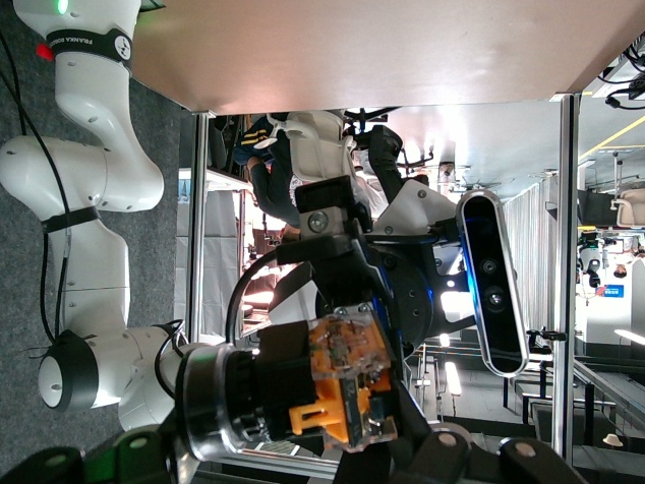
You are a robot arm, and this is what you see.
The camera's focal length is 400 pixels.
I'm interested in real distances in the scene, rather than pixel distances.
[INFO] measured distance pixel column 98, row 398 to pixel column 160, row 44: 78.5 centimetres
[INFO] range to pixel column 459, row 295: 24.4 centimetres
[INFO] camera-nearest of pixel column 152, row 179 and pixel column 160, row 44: pixel column 152, row 179
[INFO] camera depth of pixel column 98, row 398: 50.6 centimetres
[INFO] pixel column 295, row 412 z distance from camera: 12.5 centimetres
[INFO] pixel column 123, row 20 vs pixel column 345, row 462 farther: pixel column 123, row 20
